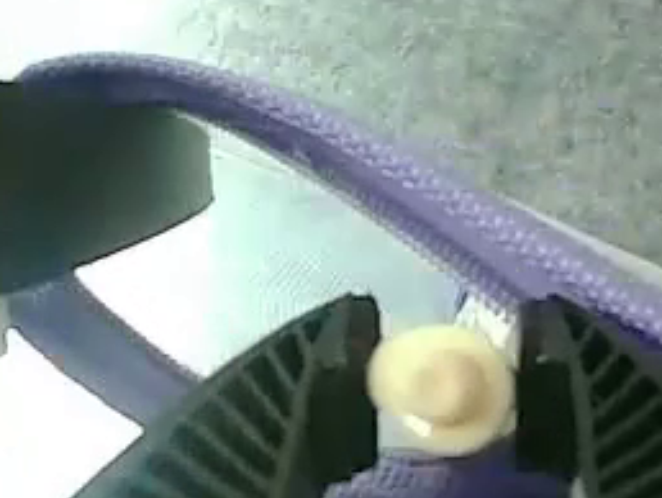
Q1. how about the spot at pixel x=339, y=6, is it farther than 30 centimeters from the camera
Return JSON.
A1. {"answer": true}

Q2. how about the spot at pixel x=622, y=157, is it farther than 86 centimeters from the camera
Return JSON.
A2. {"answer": false}

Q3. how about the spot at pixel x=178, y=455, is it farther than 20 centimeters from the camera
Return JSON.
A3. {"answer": false}

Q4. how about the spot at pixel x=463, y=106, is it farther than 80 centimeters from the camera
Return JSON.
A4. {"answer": false}

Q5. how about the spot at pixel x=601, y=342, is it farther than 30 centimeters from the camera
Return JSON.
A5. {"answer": false}

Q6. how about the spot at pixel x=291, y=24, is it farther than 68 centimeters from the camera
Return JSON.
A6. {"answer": false}

